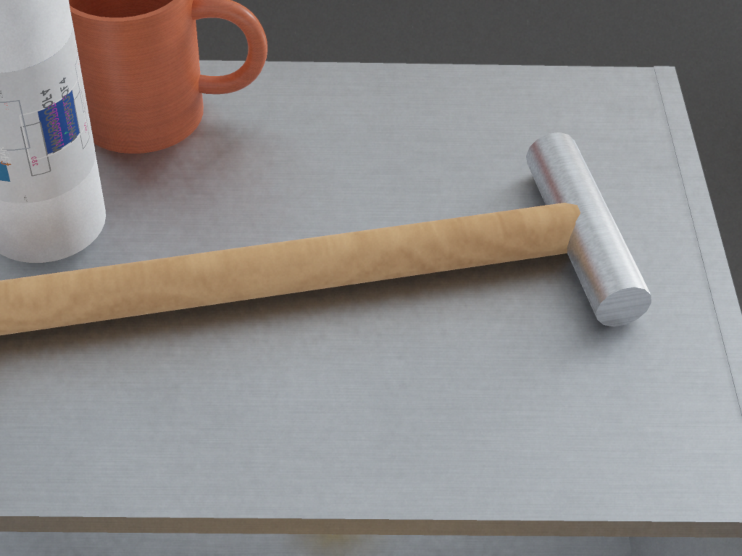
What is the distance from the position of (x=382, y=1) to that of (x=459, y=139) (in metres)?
2.017

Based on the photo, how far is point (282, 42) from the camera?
2.544 meters

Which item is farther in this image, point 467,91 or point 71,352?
point 467,91

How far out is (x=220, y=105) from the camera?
2.323 feet

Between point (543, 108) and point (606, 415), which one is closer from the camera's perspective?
point (606, 415)

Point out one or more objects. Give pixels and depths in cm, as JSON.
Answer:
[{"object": "mug", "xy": [153, 67], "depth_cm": 64.3}]

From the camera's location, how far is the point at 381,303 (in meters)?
0.610

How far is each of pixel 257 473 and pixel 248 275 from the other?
0.097 m

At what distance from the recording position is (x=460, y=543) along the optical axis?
2.572 feet

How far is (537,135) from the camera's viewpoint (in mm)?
697

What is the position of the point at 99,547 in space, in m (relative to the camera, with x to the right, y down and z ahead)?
(-0.164, 0.163, 0.776)

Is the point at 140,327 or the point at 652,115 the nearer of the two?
the point at 140,327

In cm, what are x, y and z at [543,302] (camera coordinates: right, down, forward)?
(8.2, 1.2, 61.4)

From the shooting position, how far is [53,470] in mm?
541

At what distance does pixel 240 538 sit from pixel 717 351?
32.9cm

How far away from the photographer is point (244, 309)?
0.606m

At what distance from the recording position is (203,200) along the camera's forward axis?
2.153 feet

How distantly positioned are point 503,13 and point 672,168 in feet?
6.594
